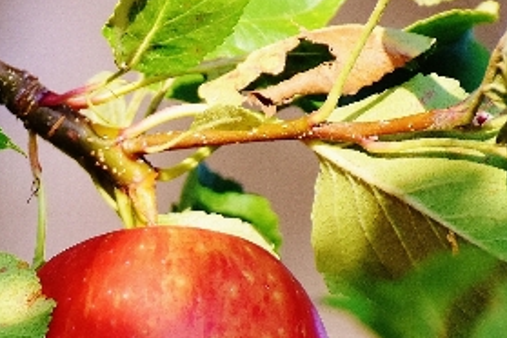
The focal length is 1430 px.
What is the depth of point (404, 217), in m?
0.319
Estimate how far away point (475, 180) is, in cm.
30.6
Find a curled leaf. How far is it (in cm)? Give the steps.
Location: (317, 66)
Endpoints: (200, 91), (431, 39)
Size in the image = √((431 - 200)² + (91 - 39)²) = 237 px
Actual size ≈ 5.4 cm
Depth = focal length · actual size / size in the image = 1430 · 5.4 / 237 = 32.6 cm
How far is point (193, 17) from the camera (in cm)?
30.5
